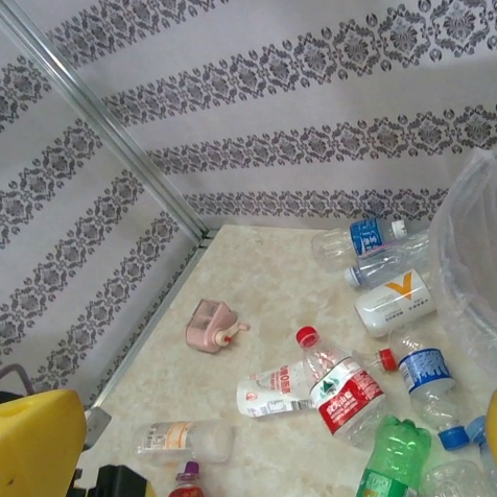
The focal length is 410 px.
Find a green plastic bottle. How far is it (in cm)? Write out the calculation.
Position in the image: (391, 477)
Edge pixels: (371, 456), (421, 472)
Size in pixels = sqrt((421 - 371)^2 + (472 - 456)^2) = 52 px
True size: about 5.5 cm
Depth = focal length * true size / size in pixels = 410 * 5.5 / 52 = 43.4 cm
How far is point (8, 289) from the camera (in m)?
0.74
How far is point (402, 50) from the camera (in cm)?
47.1
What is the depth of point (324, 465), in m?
0.54
